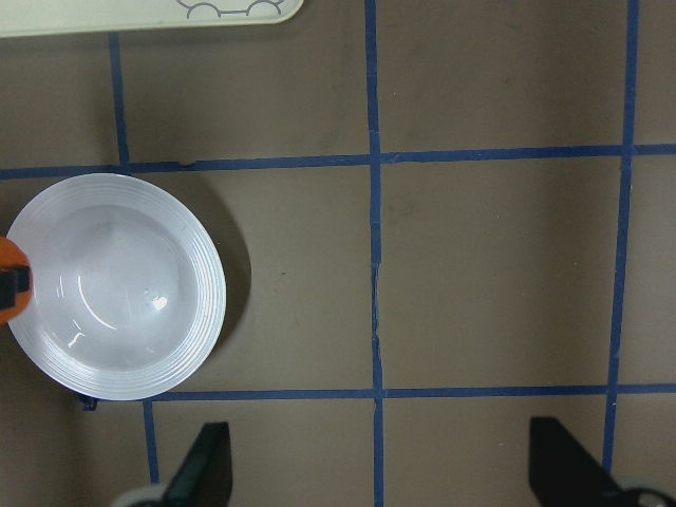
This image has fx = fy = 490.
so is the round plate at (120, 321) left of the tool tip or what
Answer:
Yes
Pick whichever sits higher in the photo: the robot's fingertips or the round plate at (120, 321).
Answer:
The round plate at (120, 321)
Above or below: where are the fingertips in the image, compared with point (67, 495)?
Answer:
Above
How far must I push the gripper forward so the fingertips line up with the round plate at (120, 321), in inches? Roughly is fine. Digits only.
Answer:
13
